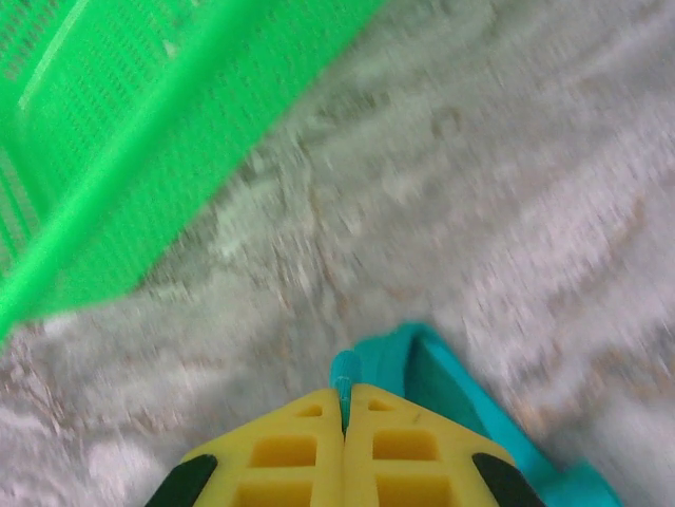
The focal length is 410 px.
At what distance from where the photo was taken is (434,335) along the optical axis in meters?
0.18

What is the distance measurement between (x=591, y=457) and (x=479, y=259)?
87mm

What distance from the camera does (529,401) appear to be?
0.17 metres

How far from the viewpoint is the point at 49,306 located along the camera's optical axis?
19.1 centimetres

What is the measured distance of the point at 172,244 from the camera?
0.26 meters

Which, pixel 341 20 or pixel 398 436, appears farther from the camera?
pixel 341 20

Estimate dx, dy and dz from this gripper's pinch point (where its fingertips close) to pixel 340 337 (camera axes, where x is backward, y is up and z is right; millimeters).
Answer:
(-111, -6, 0)

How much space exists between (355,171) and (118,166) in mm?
108

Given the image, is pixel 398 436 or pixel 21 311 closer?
pixel 398 436

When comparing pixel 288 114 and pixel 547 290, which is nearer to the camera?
pixel 547 290

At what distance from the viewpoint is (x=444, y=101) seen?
0.628ft

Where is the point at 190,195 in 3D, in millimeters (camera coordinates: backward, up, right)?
(-212, 30, -77)

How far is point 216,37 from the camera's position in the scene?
0.13m

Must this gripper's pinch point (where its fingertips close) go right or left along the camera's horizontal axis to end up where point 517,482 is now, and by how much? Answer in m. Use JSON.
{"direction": "right", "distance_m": 0.024}

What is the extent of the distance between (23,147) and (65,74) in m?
0.06

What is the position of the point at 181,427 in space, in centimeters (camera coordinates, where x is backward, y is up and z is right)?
(-24.2, -10.3, -9.3)

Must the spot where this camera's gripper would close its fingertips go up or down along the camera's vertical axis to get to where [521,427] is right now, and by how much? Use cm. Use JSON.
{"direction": "down", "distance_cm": 3.6}

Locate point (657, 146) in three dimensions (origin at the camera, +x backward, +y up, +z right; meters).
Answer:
(-0.156, 0.041, 0.122)

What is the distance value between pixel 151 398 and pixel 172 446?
0.03 m

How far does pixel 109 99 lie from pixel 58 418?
0.743ft

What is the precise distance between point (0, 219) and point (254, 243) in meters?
0.17

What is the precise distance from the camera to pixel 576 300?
0.16 metres

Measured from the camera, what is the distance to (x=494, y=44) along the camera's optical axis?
18.4 centimetres

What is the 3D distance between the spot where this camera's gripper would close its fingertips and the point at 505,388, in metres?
0.11

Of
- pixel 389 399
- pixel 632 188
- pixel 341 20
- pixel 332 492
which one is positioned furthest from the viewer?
pixel 341 20

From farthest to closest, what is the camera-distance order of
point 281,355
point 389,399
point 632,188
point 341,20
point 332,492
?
point 281,355 > point 341,20 > point 632,188 > point 389,399 > point 332,492

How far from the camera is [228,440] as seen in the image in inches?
2.73
